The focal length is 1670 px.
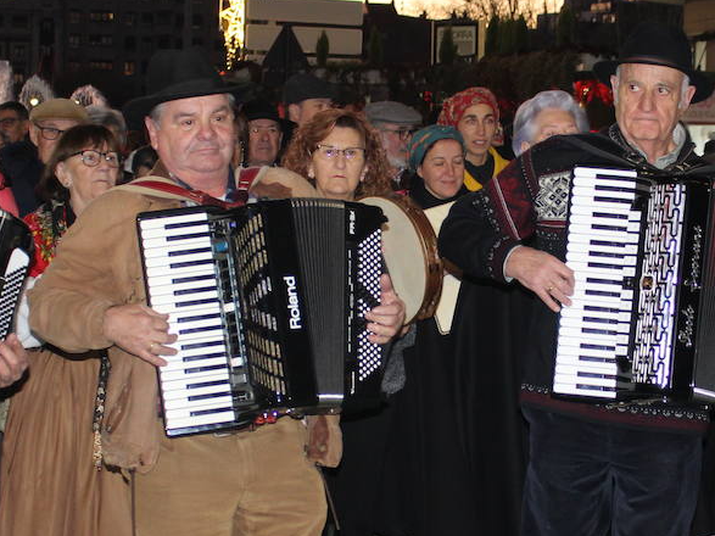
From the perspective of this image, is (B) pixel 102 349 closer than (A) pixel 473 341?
Yes

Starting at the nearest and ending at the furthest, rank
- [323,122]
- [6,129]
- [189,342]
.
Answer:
[189,342] → [323,122] → [6,129]

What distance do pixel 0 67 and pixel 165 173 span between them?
30.1 feet

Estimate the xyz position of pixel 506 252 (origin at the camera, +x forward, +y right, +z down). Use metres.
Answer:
(5.26, 0.47, -0.05)

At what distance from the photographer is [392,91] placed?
45079 millimetres

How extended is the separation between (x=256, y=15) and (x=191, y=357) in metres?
19.2

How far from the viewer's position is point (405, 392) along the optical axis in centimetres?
724

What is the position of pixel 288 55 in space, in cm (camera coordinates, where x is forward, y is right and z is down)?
(1615, -65, -202)

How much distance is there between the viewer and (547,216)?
524cm

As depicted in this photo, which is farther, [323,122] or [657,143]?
[323,122]

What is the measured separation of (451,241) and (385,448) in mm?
1657

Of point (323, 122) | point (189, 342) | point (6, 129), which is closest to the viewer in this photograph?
point (189, 342)

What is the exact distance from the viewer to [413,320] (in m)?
5.38

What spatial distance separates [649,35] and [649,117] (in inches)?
11.5

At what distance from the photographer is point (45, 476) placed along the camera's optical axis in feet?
21.2

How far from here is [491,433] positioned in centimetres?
716

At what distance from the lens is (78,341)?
4881mm

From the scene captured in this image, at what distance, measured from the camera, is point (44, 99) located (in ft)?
37.4

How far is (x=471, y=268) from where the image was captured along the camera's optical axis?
17.7 ft

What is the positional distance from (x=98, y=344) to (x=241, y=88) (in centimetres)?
92

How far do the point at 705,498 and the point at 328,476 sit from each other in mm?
1658

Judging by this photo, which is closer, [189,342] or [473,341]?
[189,342]

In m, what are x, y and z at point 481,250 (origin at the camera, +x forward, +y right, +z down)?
(5.37, 0.40, -0.06)
